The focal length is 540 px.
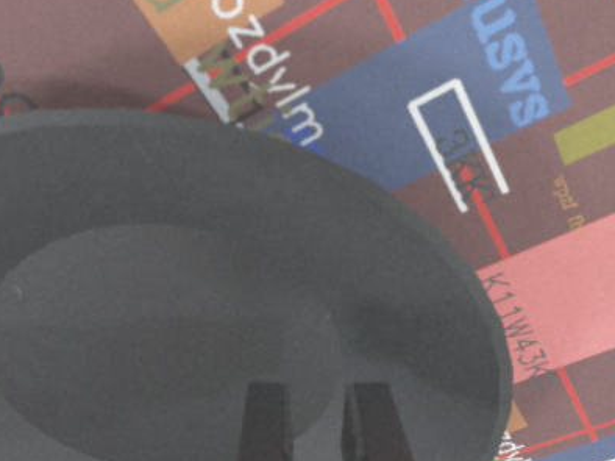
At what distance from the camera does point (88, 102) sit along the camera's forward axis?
0.361ft

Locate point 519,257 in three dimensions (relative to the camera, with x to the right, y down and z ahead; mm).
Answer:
(53, 6, 143)

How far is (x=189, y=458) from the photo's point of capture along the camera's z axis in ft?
0.59

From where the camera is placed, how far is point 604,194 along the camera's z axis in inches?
5.23

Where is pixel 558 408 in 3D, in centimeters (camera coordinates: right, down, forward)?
(7.6, 5.4, 18.0)

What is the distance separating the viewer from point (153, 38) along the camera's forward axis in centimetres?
10.3

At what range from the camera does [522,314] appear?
0.508 feet

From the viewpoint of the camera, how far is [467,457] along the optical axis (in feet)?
0.50

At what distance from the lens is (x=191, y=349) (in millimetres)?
150

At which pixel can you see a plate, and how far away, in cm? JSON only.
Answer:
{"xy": [119, 330], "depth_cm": 14.4}

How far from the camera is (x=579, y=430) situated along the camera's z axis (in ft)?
0.61
